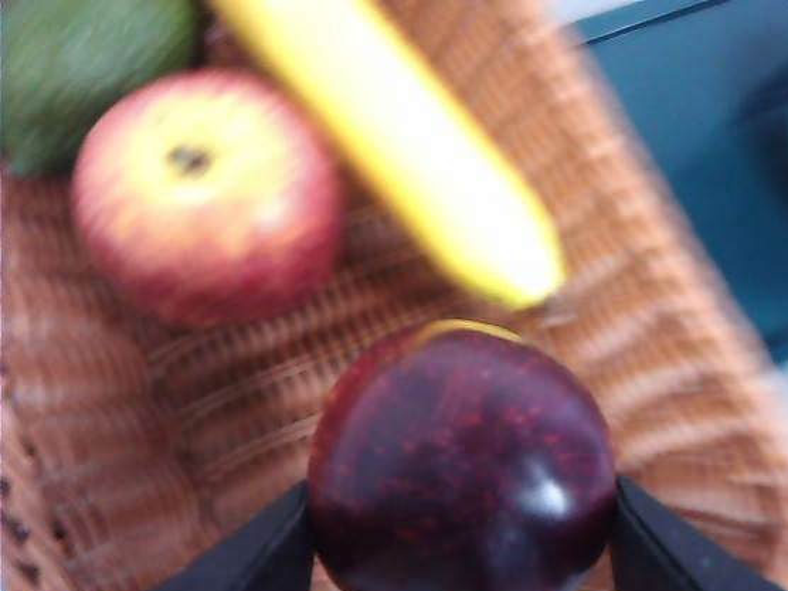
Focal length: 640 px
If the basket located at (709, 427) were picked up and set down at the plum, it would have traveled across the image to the left.
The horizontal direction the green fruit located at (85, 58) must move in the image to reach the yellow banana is right.
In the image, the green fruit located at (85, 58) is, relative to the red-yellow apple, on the left.
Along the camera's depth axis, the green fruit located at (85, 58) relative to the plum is farther.
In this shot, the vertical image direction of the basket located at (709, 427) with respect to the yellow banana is down.
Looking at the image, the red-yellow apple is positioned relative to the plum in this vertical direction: up.
